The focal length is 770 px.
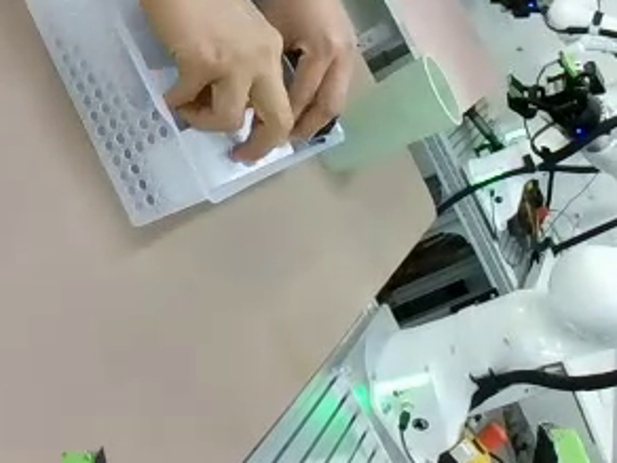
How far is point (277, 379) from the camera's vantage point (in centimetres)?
62.4

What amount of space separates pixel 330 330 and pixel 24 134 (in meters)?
0.367

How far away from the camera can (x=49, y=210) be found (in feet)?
1.544

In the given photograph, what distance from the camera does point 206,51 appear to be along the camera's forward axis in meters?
0.450

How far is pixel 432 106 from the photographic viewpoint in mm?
791

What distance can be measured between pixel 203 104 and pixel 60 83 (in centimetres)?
11.6

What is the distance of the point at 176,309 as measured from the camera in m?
0.543

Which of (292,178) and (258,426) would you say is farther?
(292,178)

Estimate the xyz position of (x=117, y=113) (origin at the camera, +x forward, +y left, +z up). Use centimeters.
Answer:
(51.0, 13.1, 8.1)

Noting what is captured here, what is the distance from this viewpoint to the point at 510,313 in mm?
973

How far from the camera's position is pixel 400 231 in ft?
3.294

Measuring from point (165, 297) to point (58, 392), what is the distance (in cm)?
13.4

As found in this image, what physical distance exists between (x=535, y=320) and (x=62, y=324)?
0.666m

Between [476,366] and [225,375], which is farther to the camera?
[476,366]

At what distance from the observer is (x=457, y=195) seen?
1821mm

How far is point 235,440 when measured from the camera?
1.789ft

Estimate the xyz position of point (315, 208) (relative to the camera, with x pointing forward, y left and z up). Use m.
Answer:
(0.806, -0.008, 0.024)

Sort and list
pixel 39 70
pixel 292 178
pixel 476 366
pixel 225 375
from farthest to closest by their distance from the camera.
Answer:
pixel 476 366 → pixel 292 178 → pixel 225 375 → pixel 39 70

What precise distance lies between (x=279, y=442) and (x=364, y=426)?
199mm

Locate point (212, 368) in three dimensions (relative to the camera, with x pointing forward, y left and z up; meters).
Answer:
(0.552, 0.070, -0.101)

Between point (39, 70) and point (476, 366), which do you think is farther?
point (476, 366)

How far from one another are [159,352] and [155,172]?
122mm

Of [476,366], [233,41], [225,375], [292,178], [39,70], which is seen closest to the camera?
[233,41]
